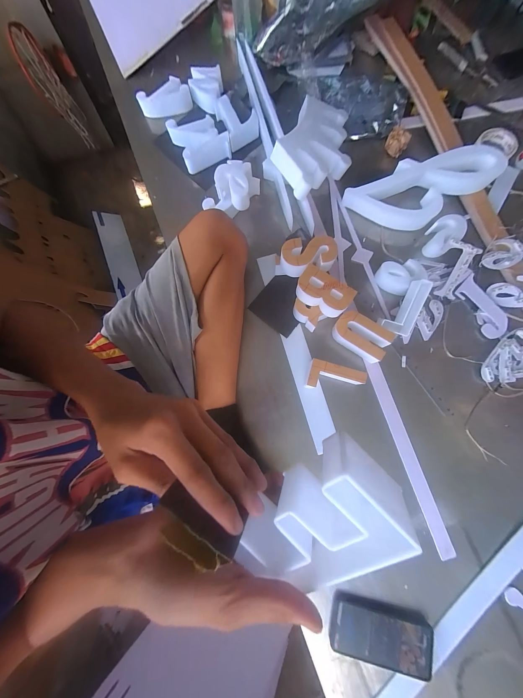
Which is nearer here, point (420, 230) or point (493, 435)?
point (493, 435)

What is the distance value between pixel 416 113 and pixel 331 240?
20.56 inches

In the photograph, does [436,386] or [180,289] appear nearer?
[180,289]

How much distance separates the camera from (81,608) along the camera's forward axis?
208 millimetres

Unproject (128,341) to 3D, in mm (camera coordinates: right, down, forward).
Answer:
(-249, -15, 437)

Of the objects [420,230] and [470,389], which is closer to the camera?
[470,389]

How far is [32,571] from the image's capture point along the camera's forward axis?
0.21 meters

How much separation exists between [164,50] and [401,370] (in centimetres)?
114.6

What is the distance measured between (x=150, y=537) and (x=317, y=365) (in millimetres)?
369

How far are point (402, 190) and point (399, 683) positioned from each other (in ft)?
3.16

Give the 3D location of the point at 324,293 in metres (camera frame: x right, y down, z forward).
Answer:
(0.121, -0.107, 0.451)

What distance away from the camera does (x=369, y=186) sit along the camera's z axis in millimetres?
537

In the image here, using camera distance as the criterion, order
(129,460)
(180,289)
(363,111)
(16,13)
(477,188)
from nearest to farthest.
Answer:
(129,460) → (180,289) → (477,188) → (363,111) → (16,13)

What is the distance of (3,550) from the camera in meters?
0.21

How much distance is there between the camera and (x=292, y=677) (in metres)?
1.22

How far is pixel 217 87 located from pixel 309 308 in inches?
27.61

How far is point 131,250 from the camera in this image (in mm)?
1480

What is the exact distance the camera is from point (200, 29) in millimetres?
777

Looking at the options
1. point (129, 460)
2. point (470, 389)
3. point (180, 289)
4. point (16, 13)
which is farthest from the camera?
point (16, 13)

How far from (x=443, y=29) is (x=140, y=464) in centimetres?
124.3

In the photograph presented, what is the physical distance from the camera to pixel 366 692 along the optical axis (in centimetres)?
39.4

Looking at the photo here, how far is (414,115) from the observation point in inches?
24.58

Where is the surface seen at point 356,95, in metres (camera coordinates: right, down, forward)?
(0.259, -0.694, 0.640)
